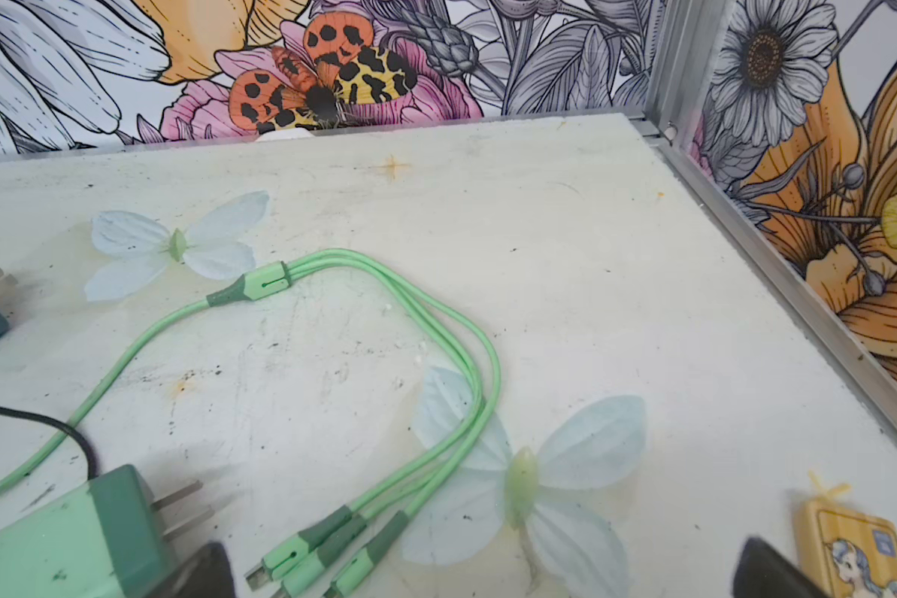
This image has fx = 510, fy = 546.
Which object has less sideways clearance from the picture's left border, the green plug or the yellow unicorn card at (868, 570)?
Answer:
the green plug
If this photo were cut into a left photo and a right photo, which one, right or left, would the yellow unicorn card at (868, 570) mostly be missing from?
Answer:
left
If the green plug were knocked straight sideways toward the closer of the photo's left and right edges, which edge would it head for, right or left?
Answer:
left
